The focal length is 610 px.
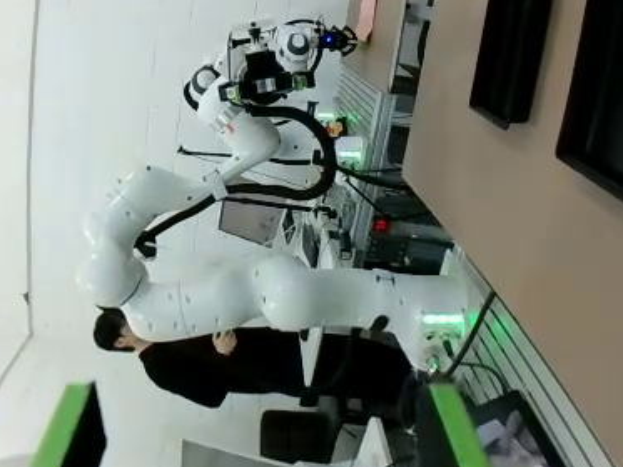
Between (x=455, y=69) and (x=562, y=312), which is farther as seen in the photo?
(x=455, y=69)

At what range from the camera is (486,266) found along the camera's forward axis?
0.745 meters

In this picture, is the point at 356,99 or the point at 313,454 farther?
the point at 313,454

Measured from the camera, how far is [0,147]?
3376mm

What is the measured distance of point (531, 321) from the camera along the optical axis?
0.609 m

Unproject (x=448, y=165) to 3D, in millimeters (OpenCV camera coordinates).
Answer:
(219, -106, 928)

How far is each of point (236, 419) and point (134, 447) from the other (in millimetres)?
724

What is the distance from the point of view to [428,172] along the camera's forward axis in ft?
3.372

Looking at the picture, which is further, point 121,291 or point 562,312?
point 121,291

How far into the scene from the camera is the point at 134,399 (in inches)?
140.94

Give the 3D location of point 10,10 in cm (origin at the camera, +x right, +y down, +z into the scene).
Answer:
(-178.9, -135.8, 309.7)

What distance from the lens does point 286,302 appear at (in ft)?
3.366

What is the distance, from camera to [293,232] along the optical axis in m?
3.233

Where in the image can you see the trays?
(510, 47)

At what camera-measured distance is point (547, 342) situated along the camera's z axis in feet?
1.874

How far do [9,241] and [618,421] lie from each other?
3898mm

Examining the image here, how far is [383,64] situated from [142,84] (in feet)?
6.166

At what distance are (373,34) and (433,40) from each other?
4.248 feet
